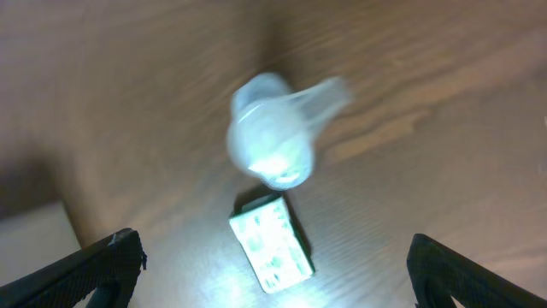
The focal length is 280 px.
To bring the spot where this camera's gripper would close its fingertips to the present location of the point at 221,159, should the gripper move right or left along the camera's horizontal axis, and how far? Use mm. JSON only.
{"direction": "left", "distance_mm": 51}

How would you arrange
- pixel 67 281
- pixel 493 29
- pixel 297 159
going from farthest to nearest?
1. pixel 493 29
2. pixel 297 159
3. pixel 67 281

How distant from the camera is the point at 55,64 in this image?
28.8 centimetres

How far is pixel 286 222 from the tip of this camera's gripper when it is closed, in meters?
0.178

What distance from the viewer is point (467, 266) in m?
0.069

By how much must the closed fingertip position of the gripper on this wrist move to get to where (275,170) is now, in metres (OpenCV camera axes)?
(0.003, -0.024, 0.074)

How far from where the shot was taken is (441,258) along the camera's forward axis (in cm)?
7.6

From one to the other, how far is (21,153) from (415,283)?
0.384 m

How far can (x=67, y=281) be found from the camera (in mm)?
65

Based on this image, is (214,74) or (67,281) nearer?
(67,281)

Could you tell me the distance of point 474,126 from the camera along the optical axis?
0.278 m

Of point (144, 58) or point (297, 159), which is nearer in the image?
point (297, 159)

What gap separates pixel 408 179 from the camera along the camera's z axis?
0.287 meters

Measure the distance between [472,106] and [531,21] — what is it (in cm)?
9.4

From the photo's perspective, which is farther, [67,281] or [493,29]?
[493,29]

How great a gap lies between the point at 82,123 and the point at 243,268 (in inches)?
9.17

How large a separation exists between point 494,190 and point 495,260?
77 mm

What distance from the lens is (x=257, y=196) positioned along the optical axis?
0.968 feet

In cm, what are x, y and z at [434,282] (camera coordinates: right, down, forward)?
(4.8, 3.8, 8.1)

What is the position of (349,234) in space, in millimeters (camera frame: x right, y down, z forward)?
(84, 88, 296)

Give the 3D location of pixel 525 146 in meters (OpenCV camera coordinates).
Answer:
(0.258, -0.006, 0.279)

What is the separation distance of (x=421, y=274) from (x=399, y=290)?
10.21 inches

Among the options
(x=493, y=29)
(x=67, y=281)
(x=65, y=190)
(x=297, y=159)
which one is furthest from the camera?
(x=65, y=190)

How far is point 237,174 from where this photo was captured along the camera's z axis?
0.293m

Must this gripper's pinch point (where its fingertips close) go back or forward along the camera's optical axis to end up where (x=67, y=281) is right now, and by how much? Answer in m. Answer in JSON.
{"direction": "back", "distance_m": 0.029}

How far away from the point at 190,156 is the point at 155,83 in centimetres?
8.3

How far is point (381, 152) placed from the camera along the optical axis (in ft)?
0.935
